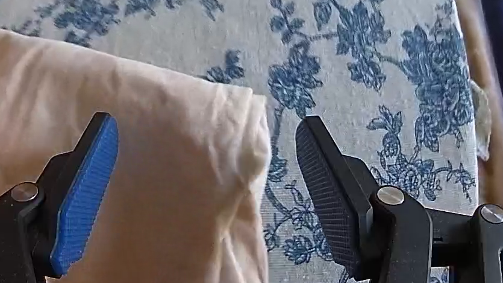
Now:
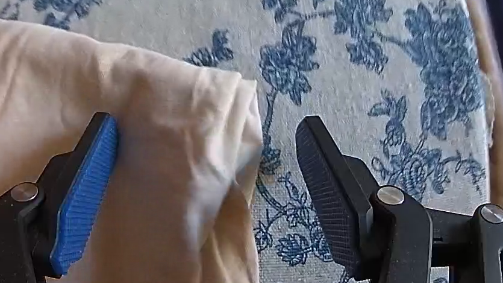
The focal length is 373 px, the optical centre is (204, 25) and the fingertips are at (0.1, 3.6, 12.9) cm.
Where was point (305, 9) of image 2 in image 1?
[310, 31]
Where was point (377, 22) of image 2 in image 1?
[376, 42]
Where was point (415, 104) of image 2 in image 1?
[411, 119]
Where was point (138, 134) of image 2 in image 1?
[157, 143]
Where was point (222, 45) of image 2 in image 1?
[234, 64]
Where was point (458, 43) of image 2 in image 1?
[451, 62]
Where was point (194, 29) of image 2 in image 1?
[208, 49]
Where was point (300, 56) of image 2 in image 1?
[305, 75]
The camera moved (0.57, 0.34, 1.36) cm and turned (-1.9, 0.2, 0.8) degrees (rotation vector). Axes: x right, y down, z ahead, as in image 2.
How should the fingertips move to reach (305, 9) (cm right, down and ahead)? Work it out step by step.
In image 1: (310, 31)
Lens distortion: small
With the camera's turn undone = (310, 31) rotated by (1.9, -0.2, -0.8) degrees = (309, 17)
Parallax in y = 17 − 9 = 8 px, too small to triangulate
Depth ≈ 16.8 cm
Right of the camera = (x − centre x) × depth / focal length = (305 − 204) × 16.8 / 373 = 4.5 cm
Down from the camera = (y − centre y) × depth / focal length = (9 − 25) × 16.8 / 373 = -0.7 cm
From the fingertips = (right, down, depth) − fingertips = (4.5, -0.7, 16.8) − (0.1, 3.6, 12.9) = (4.4, -4.3, 3.9) cm
If I closed now, would that point be between the fingertips? no
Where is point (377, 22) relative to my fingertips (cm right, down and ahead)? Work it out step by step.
In image 1: (376, 42)
Lens distortion: too large to triangulate
Depth ≈ 16.1 cm
Right of the camera ≈ 8.1 cm
Down from the camera ≈ -0.1 cm
From the fingertips = (right, down, depth) − fingertips = (8.1, -0.1, 16.1) − (0.1, 3.6, 12.9) = (8.0, -3.7, 3.2) cm
If I closed now, would that point be between the fingertips? no
